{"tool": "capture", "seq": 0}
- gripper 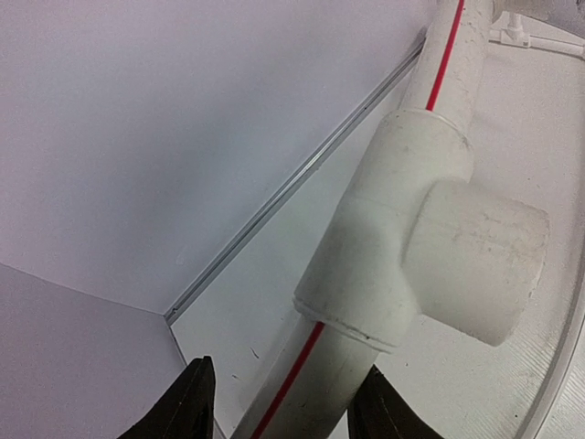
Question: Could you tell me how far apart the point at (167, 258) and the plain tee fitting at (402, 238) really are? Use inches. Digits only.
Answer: 23.0

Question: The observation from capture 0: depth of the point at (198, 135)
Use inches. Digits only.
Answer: 18.9

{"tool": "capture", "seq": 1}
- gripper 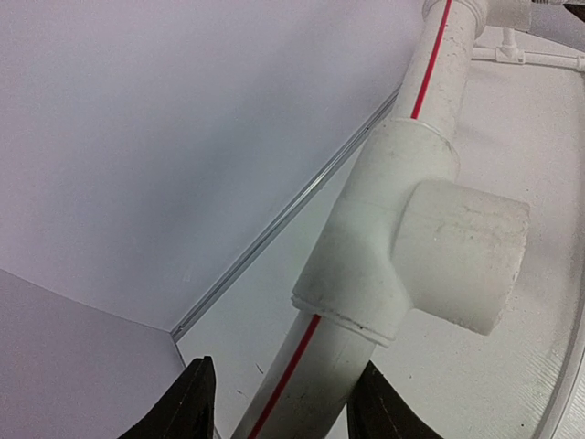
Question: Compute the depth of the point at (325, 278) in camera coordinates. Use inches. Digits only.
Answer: 3.4

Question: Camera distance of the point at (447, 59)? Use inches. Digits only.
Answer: 3.9

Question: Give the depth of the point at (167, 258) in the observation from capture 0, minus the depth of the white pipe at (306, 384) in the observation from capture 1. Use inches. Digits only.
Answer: 20.3

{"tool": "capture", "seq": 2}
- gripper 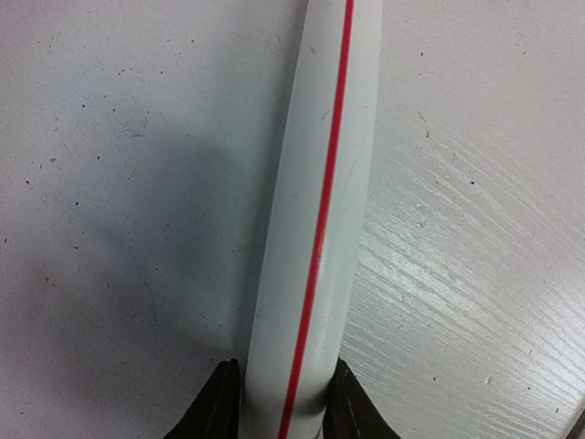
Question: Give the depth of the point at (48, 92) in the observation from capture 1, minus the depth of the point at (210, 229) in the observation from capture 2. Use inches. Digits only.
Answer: 8.5

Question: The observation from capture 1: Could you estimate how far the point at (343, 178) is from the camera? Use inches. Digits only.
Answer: 23.8

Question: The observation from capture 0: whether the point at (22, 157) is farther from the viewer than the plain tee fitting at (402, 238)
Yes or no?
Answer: Yes.

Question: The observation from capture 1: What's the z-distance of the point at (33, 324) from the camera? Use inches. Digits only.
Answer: 14.6

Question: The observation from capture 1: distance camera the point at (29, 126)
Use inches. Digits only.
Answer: 12.6

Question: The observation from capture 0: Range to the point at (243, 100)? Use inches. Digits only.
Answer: 19.2

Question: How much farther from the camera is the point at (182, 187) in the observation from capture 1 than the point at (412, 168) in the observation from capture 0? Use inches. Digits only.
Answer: 16.8

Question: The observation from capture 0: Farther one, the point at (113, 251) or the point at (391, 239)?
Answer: point at (113, 251)

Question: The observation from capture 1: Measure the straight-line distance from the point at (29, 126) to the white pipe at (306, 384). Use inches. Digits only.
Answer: 18.3

